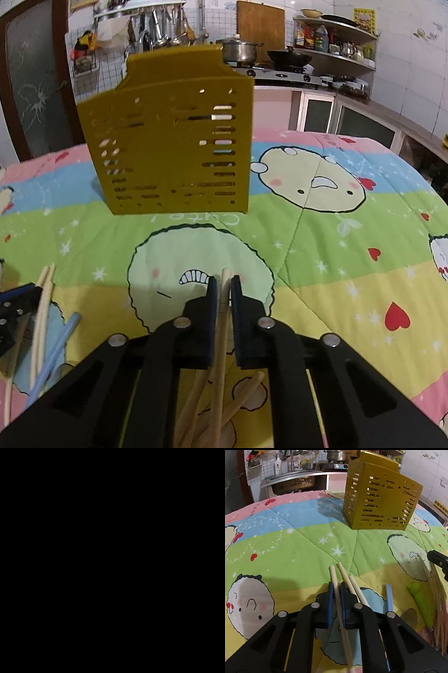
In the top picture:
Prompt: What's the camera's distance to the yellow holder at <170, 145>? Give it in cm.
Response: About 16 centimeters.

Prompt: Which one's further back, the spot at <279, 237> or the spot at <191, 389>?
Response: The spot at <279, 237>.

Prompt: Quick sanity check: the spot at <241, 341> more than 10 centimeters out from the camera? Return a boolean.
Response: False

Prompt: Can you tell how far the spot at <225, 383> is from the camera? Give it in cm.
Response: About 10 centimeters.

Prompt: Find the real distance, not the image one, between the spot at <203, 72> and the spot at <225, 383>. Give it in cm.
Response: About 27 centimeters.

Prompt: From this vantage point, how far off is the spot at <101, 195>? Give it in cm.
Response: About 23 centimeters.

